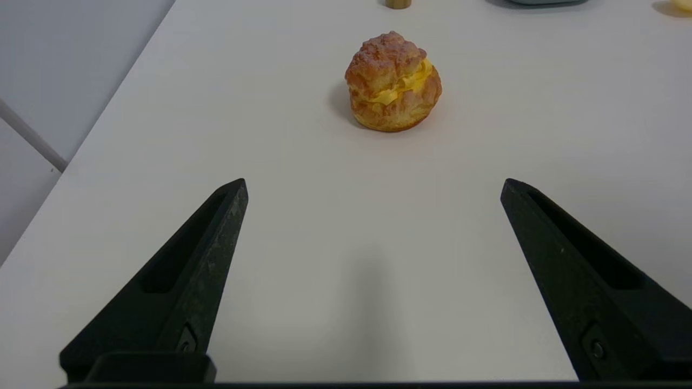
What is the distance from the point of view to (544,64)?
332 mm

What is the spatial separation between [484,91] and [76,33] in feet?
1.21

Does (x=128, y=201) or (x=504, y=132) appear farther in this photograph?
(x=504, y=132)

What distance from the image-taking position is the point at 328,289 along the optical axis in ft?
0.68

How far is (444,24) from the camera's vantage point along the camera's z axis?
0.39m

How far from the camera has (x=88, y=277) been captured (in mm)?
223

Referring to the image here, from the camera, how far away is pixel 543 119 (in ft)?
0.94

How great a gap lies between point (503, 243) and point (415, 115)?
0.389ft

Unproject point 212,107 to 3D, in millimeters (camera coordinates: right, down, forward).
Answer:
(-124, -83, 323)

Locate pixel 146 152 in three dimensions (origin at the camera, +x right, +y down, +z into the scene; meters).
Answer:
(-0.167, -0.037, 0.291)

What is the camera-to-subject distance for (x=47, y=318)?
207 mm

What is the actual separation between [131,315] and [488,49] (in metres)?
0.38

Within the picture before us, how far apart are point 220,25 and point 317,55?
0.480 ft

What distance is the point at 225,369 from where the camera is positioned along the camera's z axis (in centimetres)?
18.4

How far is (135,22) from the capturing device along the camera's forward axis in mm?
388

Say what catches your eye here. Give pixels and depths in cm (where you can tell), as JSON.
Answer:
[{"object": "puff", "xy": [393, 82], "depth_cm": 26.2}, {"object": "small grey-blue square plate", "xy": [546, 2]}, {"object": "tiny tan-brown cork-like cylinder", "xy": [398, 4]}]

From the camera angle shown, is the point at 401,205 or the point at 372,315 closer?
the point at 372,315

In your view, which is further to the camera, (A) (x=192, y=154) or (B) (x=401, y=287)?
(A) (x=192, y=154)
